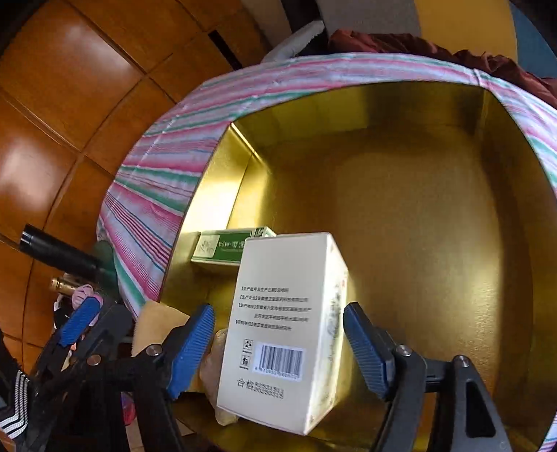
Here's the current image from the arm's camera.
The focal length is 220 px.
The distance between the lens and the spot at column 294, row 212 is 0.193m.
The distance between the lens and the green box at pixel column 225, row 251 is 0.164m.
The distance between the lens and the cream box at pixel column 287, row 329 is 0.092m.
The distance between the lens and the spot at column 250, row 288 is 0.111m.
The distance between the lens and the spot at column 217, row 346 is 0.129m.
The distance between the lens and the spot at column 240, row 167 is 0.242m.
